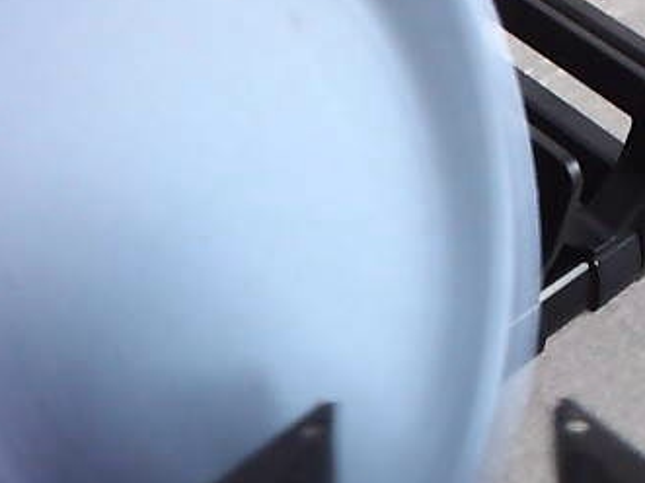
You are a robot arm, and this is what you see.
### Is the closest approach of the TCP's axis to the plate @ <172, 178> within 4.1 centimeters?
No.

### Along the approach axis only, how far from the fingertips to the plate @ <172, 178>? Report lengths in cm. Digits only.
5

